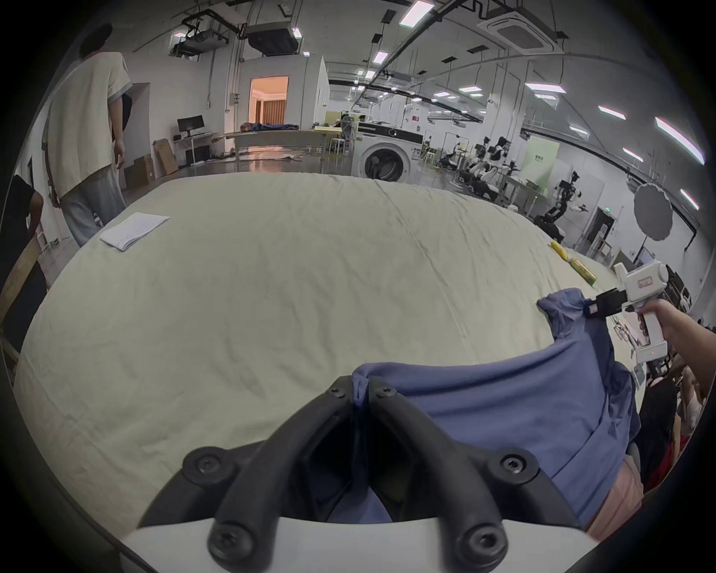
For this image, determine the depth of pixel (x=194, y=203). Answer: 45.0 cm
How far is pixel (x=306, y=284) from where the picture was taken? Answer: 29.0 cm
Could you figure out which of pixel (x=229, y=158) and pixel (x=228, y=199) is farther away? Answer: pixel (x=229, y=158)
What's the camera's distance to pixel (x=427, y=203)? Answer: 67.2 cm
